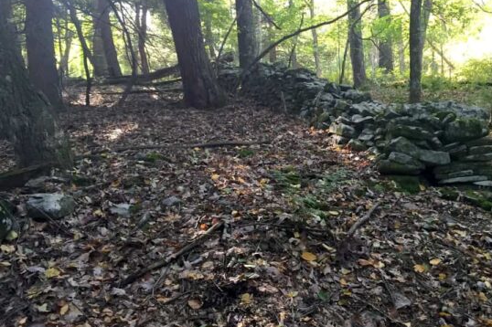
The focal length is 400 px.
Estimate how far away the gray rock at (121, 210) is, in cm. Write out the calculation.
Edge pixels: (109, 208), (130, 210)
True size: about 21.0 cm
Apparent size = sqrt((130 - 109)^2 + (210 - 208)^2) = 21 px
Depth = focal length * true size / apparent size = 400 * 21.0 / 21 = 400.0 cm
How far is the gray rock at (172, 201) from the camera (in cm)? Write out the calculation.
Edge pixels: (161, 203), (180, 199)
True size: about 20.7 cm
Apparent size = sqrt((180 - 161)^2 + (203 - 199)^2) = 19 px
Depth = focal length * true size / apparent size = 400 * 20.7 / 19 = 435.8 cm
